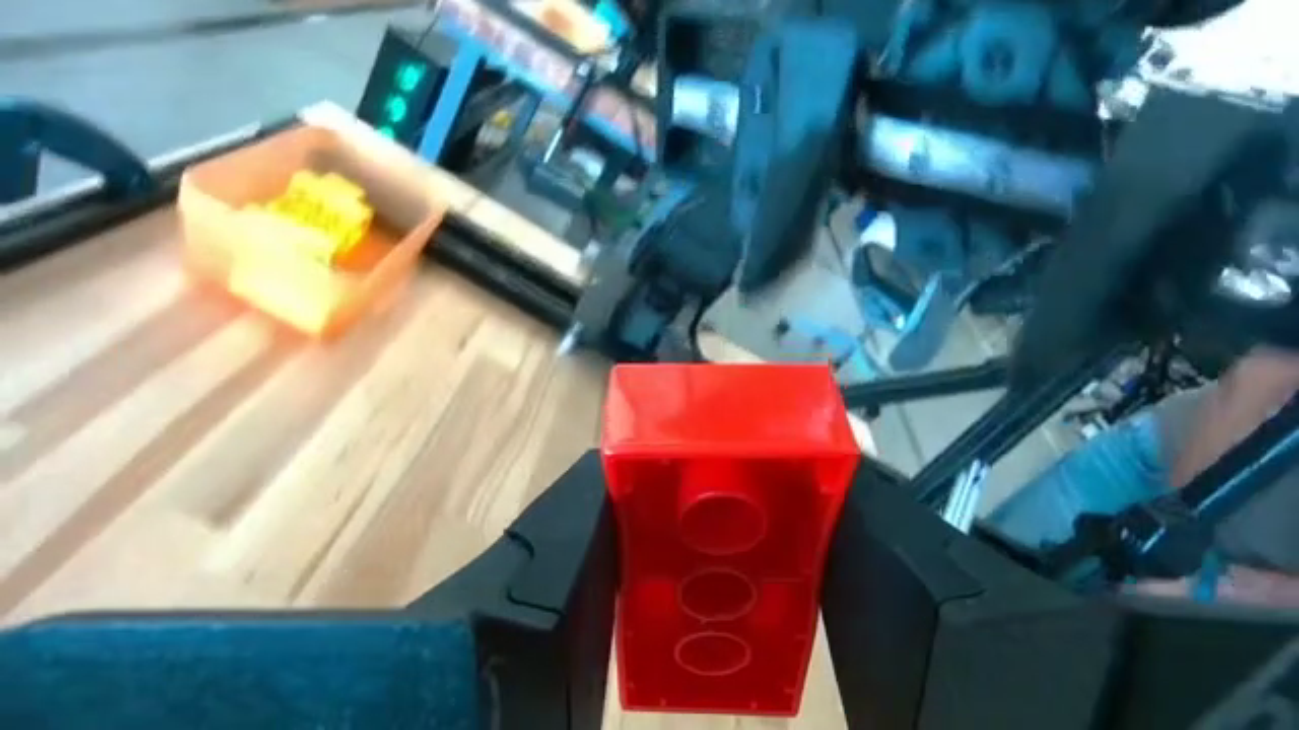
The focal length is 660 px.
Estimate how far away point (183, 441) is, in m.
0.352
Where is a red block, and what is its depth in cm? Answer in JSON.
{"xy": [733, 455], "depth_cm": 8.3}
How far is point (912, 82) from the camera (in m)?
0.170
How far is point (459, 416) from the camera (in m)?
0.478
